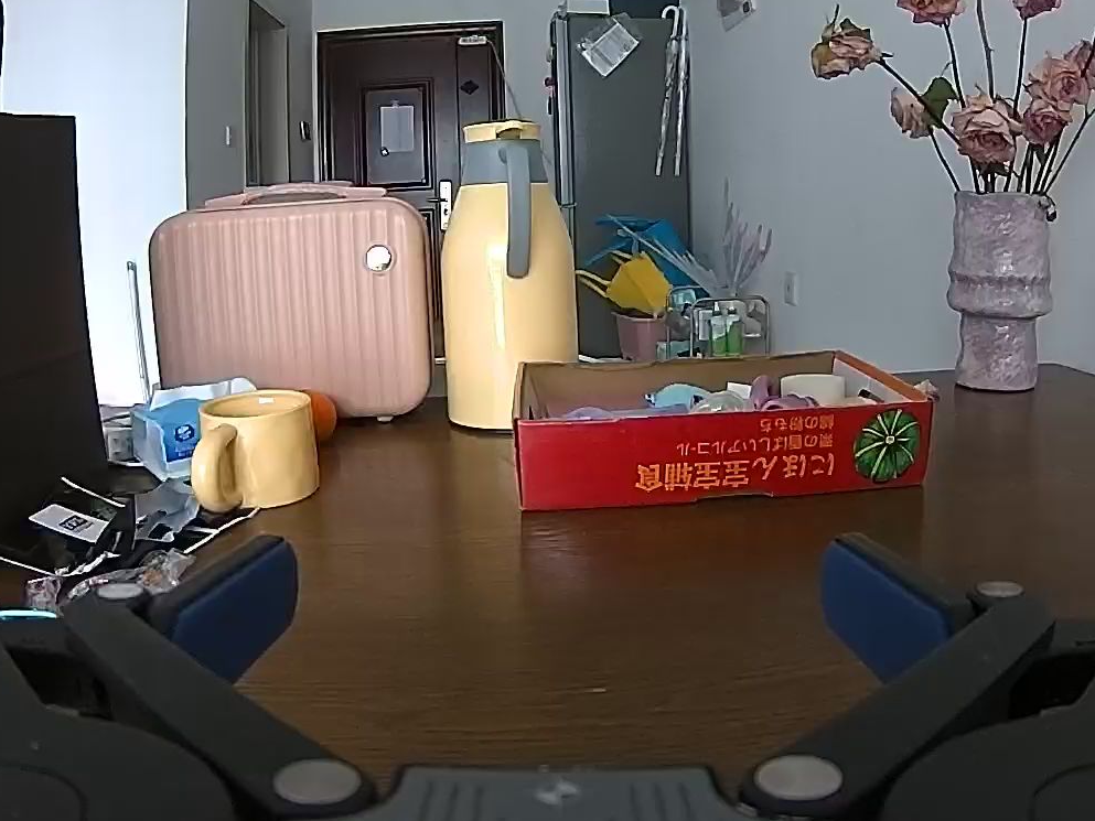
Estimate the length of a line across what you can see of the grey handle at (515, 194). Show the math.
Actual span ~ 12.9 cm
Opposite edges: (512, 142), (522, 277)
Apparent span = sqrt((522 - 512)**2 + (277 - 142)**2) = 135 px
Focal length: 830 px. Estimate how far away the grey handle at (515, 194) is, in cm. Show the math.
Depth = focal length * actual span / apparent span = 830 * 12.9 / 135 = 79.3 cm
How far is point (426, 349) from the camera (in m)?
0.86
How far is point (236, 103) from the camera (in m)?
3.43
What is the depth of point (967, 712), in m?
0.07
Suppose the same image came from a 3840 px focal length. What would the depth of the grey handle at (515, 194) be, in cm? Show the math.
Depth = focal length * actual span / apparent span = 3840 * 12.9 / 135 = 366.9 cm
